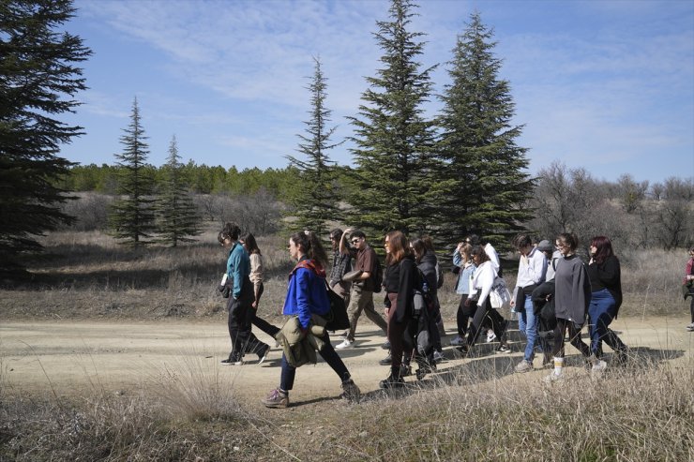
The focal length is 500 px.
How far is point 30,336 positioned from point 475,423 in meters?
8.70

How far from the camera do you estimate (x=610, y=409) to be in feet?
17.2

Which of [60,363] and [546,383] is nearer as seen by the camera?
[546,383]

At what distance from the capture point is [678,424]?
5117 millimetres

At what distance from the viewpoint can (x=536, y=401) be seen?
536cm

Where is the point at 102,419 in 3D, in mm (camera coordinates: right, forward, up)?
(-2327, 4773, -1796)

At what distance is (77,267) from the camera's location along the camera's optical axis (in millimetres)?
25641

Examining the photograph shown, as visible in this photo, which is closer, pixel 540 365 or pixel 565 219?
pixel 540 365

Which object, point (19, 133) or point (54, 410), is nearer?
point (54, 410)

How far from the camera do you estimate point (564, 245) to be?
6.94 m

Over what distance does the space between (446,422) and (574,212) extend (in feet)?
110

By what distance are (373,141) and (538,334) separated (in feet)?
62.6

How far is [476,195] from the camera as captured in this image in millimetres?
27719

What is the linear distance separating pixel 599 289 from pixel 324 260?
4.01 metres

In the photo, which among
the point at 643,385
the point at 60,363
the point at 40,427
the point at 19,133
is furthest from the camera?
the point at 19,133

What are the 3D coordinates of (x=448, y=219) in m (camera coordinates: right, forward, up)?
(5.62, 27.67, 0.62)

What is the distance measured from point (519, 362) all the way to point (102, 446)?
19.9ft

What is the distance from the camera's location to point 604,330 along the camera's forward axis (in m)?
7.11

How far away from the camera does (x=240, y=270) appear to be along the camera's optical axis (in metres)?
7.72

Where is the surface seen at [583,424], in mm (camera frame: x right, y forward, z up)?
(2341, 4953, -1919)

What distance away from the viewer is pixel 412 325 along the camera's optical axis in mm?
6805

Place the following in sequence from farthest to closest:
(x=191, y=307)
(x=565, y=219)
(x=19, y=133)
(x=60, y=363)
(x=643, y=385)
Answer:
(x=565, y=219)
(x=19, y=133)
(x=191, y=307)
(x=60, y=363)
(x=643, y=385)

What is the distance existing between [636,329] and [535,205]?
26982 mm
